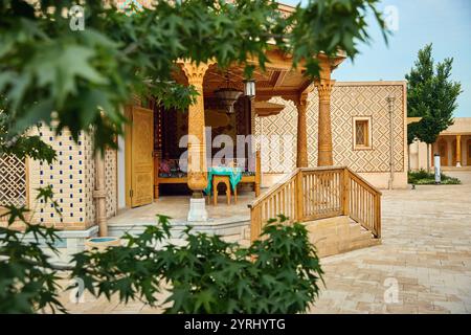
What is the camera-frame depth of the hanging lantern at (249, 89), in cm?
889.1
